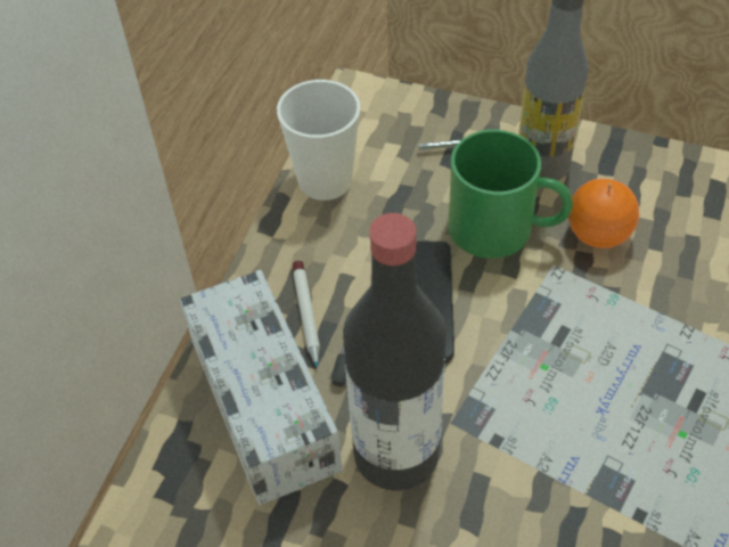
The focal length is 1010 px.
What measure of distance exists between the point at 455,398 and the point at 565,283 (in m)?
0.173

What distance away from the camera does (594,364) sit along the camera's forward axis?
0.932 m

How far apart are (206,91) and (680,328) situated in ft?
4.502

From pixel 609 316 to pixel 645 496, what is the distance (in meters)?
0.187

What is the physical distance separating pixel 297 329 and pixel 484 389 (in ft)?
0.615

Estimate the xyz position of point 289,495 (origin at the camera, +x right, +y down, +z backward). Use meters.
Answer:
(-0.064, 0.189, -0.864)

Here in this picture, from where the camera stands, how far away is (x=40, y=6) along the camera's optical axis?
1.113m

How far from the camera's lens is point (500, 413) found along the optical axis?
904mm

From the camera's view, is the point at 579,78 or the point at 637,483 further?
the point at 579,78

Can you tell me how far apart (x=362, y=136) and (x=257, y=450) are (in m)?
0.437

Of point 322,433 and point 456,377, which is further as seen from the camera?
point 456,377

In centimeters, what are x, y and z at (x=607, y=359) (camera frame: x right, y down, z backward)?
(22.7, 8.0, -93.5)

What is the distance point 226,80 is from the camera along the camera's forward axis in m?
2.115

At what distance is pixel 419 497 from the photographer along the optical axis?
85.8 cm

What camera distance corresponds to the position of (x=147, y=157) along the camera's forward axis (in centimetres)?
144.0

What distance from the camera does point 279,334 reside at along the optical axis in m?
0.880

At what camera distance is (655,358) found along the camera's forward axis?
93.4 cm

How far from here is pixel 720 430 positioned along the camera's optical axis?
34.87 inches

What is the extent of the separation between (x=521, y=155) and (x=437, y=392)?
1.064 ft

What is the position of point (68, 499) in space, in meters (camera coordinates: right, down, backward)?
(-0.425, 0.325, -1.469)
